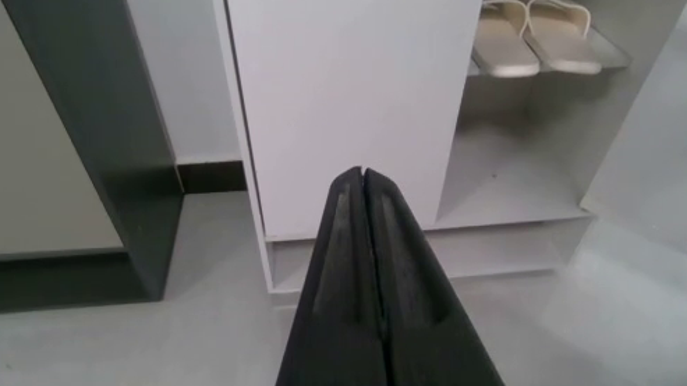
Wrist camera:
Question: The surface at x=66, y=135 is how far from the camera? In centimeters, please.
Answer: 49.3 centimeters.

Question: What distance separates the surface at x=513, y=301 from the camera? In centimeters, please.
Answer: 75.0 centimeters.

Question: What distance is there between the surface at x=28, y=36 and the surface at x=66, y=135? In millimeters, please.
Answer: 112 millimeters.

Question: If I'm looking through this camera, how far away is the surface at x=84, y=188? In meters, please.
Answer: 0.548 meters.

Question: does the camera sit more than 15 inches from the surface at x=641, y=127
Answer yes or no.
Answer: Yes.

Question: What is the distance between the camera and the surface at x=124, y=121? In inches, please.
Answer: 25.0 inches.

